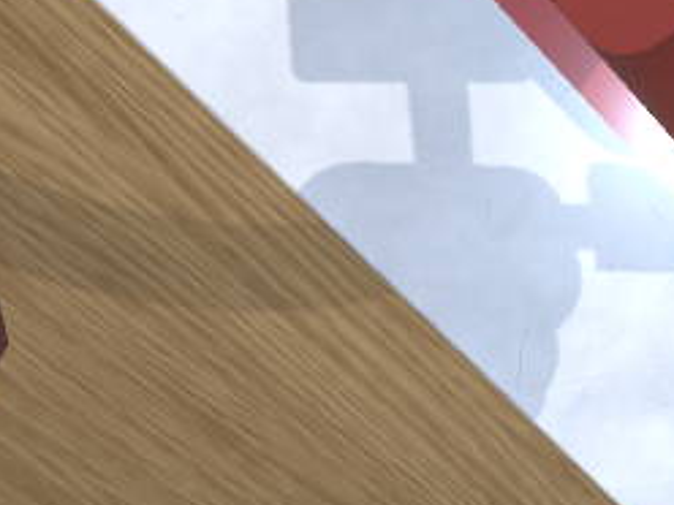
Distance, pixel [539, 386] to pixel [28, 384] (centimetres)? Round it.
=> 106 centimetres
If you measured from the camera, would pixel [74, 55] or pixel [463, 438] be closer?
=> pixel [74, 55]
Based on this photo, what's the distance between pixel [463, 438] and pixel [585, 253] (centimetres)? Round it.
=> 104 centimetres
